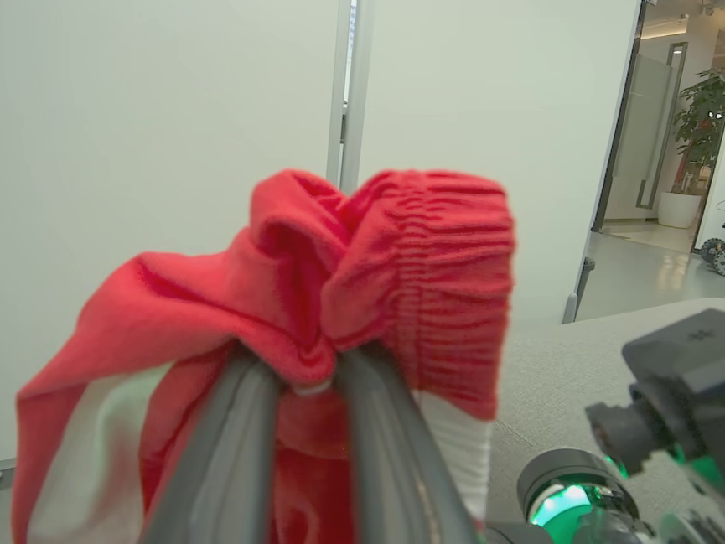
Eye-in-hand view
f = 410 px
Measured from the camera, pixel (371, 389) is 0.072 m away.
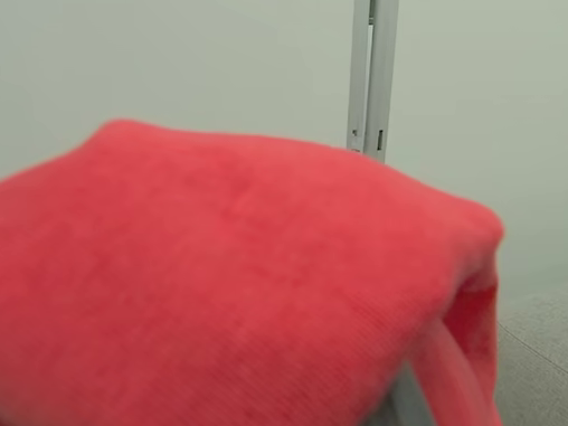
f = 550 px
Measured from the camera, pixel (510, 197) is 1.090 m away.
